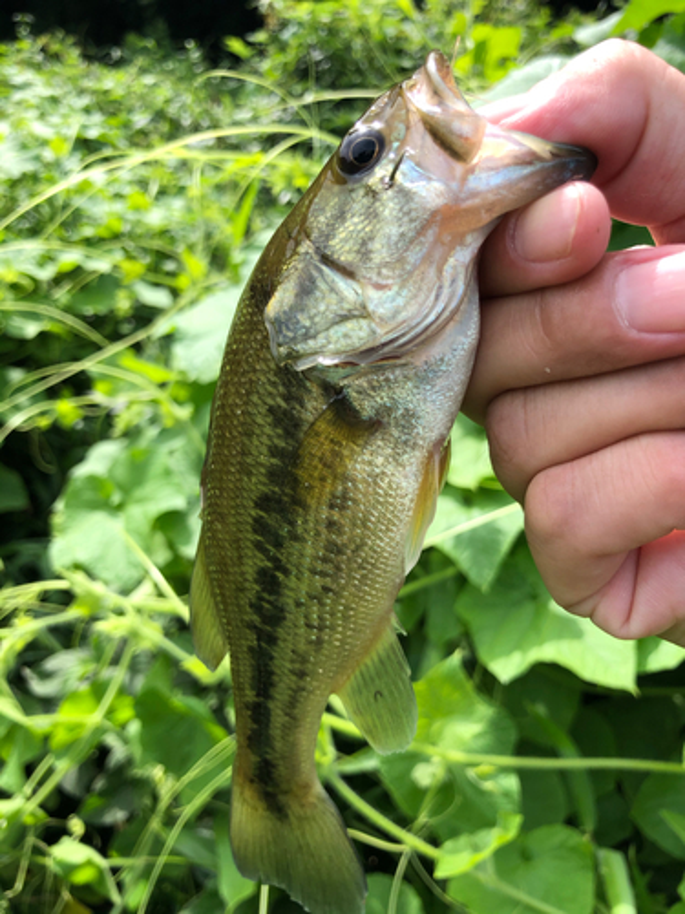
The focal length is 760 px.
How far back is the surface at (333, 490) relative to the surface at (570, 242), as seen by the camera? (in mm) 22
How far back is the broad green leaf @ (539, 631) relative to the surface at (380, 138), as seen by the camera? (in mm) 70
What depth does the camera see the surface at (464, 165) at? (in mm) 128
